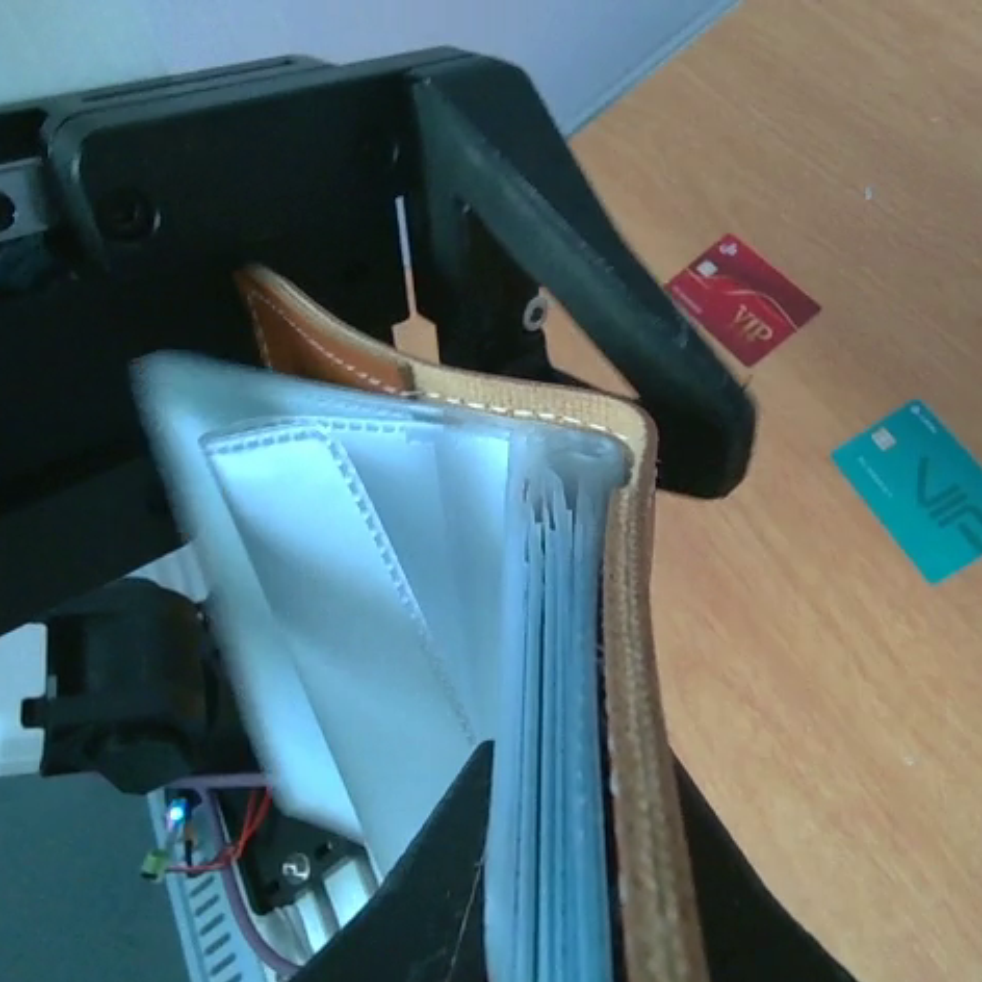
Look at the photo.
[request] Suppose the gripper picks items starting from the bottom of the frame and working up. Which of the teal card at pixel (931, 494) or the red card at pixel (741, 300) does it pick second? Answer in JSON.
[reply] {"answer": "the red card"}
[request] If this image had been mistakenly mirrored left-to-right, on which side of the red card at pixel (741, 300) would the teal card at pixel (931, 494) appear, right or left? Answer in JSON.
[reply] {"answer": "left"}
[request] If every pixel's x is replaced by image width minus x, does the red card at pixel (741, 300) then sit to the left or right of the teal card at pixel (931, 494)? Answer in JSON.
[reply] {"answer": "right"}
